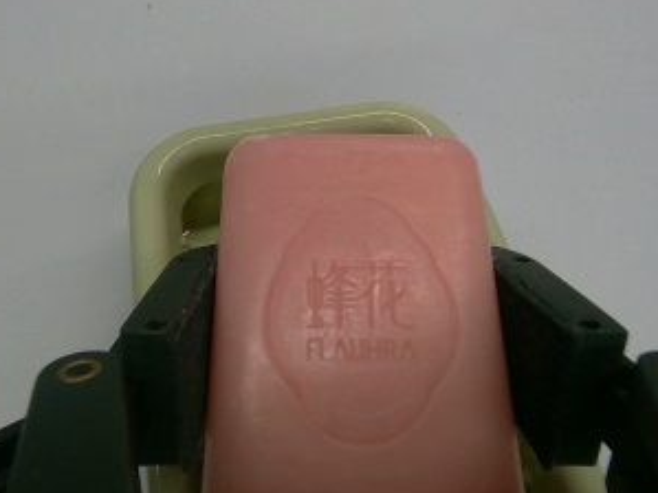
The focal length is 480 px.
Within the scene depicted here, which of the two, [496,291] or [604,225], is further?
[604,225]

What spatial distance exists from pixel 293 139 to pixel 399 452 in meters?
0.057

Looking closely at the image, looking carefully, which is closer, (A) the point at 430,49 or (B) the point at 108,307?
(B) the point at 108,307

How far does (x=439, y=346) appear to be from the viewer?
3.09 inches

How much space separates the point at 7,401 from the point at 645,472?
137 millimetres

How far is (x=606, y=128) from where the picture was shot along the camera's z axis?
0.571 ft

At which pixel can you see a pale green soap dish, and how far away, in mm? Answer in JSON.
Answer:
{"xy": [161, 196], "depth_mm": 114}

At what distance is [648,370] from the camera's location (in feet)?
0.220

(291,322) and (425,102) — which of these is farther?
(425,102)

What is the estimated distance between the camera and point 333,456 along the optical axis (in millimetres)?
71

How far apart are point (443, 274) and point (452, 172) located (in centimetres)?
2.0

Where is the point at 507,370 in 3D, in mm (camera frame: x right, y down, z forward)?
(30, 21, 83)

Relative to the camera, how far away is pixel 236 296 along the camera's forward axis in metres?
0.080

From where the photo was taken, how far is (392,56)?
0.182 m

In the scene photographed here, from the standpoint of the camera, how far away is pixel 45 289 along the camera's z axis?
0.132 metres

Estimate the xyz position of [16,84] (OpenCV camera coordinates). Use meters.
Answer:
(-0.111, -0.058, 0.163)

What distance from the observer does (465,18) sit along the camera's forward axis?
193 millimetres

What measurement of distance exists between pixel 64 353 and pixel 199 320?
72mm
